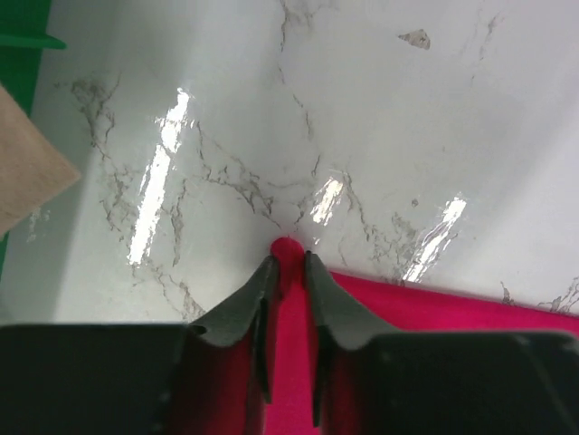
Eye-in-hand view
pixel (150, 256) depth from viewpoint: 14 cm.
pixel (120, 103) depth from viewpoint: 12 cm.
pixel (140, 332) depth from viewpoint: 3 cm.
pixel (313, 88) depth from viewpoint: 13 cm.
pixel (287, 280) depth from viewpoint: 15 cm.
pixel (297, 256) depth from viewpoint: 15 cm.
